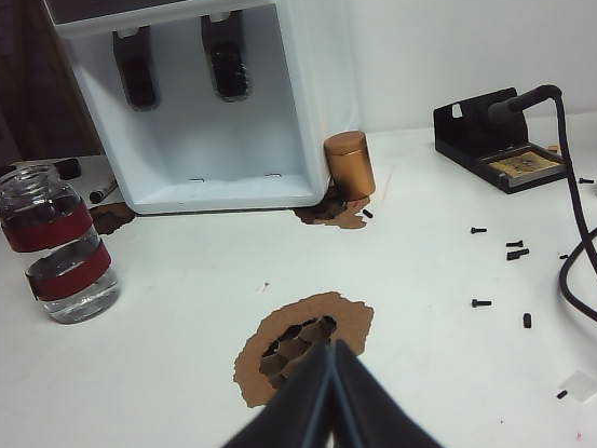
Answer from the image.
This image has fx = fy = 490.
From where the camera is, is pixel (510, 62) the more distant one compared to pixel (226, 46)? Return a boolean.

True

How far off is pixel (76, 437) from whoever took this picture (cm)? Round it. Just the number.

33

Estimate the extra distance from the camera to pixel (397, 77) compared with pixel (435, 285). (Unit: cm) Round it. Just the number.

32

